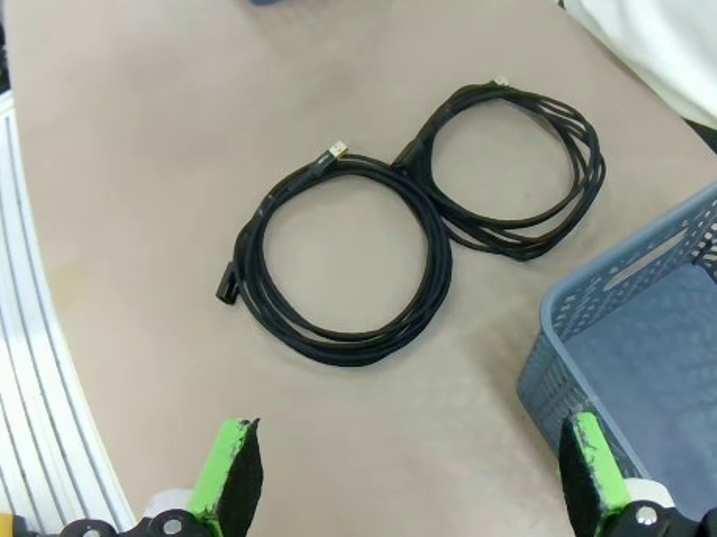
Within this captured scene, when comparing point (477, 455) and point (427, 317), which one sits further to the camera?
point (427, 317)

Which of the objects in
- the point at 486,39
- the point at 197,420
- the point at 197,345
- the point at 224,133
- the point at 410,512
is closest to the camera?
the point at 410,512

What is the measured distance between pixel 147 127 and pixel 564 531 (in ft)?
1.646

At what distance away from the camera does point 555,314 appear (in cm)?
30.2

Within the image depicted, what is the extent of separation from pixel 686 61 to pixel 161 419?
56.0cm

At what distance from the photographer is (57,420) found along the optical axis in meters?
0.525

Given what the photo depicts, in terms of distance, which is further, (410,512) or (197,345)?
(197,345)

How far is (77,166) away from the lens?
501mm

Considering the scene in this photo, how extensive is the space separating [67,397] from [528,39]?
61.4 centimetres

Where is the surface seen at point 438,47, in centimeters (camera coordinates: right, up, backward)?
(7.9, 22.6, -54.4)

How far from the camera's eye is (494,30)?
0.553 meters

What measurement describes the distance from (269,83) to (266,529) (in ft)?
1.313

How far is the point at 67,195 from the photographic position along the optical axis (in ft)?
1.594

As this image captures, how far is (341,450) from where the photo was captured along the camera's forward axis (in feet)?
1.232

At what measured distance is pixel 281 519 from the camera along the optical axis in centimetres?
35.6

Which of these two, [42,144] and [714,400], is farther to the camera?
[42,144]

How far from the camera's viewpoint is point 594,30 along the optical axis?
1.790 feet

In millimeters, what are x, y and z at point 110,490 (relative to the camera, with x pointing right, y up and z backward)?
(-245, -214, -485)

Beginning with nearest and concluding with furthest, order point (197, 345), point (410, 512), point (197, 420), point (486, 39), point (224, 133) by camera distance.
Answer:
point (410, 512) < point (197, 420) < point (197, 345) < point (224, 133) < point (486, 39)

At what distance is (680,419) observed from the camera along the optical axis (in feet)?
1.187

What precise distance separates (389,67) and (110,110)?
289 mm

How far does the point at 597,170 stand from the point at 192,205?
0.343 metres

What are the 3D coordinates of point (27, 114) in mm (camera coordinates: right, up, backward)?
(-373, 170, -541)
